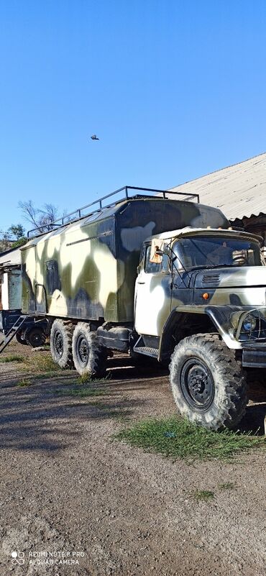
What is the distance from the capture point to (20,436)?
5254 mm

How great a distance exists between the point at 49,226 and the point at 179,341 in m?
6.92

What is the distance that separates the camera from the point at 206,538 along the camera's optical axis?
9.89 feet

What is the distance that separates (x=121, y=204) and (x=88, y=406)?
3.26 meters

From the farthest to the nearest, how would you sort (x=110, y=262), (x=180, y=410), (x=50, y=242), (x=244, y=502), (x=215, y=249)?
(x=50, y=242) → (x=110, y=262) → (x=215, y=249) → (x=180, y=410) → (x=244, y=502)

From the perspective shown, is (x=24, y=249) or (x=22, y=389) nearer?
(x=22, y=389)

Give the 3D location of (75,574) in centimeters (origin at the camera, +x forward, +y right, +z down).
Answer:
(270, -34, 168)

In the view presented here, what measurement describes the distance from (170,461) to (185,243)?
10.1ft

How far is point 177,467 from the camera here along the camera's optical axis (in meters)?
4.18

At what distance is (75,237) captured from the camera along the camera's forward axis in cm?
916

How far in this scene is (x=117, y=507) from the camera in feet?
11.4

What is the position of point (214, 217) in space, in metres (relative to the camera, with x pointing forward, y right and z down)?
(8.45, 1.50, -1.29)

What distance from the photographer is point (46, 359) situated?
1133 cm

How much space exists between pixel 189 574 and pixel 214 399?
2.24 m

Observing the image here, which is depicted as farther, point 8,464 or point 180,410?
point 180,410

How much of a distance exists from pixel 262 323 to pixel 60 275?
6051mm

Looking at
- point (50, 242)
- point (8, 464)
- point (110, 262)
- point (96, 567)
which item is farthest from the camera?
point (50, 242)

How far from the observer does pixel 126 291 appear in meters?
7.44

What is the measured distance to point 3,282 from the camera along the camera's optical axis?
80.5 feet

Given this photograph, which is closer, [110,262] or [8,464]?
[8,464]

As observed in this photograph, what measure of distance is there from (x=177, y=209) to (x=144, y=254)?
139 centimetres

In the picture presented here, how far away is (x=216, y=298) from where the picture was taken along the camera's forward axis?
5.34m

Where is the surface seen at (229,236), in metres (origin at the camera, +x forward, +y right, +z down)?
(6.75, 1.42, -0.76)
